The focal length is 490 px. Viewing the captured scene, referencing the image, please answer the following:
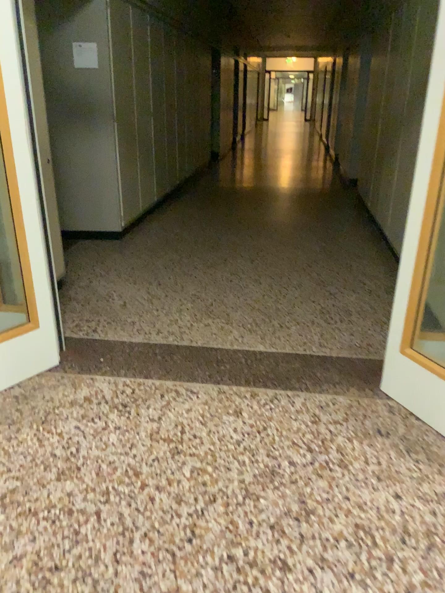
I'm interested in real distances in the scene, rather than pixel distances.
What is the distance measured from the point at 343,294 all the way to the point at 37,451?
2.40 m

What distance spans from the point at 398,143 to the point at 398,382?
271cm

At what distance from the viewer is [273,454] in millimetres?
2064

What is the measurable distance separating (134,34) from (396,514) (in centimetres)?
468

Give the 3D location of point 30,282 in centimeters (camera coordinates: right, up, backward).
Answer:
(-96, 4, -246)

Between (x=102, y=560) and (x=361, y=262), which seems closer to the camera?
(x=102, y=560)

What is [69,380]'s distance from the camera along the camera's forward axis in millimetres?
2555

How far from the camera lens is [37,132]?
2.59 meters

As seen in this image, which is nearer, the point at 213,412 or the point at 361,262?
the point at 213,412

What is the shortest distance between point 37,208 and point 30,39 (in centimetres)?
84

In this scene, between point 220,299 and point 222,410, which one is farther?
point 220,299

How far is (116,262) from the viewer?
14.3ft

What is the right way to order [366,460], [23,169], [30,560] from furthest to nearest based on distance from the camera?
[23,169] > [366,460] > [30,560]

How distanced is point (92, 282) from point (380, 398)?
2371 mm

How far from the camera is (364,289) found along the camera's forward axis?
375cm

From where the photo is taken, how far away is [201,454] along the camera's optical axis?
2064 millimetres

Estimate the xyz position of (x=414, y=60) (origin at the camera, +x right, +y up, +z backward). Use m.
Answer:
(1.53, 1.83, -3.91)

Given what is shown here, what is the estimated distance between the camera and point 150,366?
2701 millimetres

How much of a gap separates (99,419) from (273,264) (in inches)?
94.4

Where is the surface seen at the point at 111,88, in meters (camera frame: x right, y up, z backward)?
(-1.01, 1.85, -4.51)

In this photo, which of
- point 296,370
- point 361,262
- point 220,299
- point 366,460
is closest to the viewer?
point 366,460

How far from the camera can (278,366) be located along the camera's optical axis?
2717mm

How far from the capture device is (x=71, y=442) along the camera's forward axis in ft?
6.92
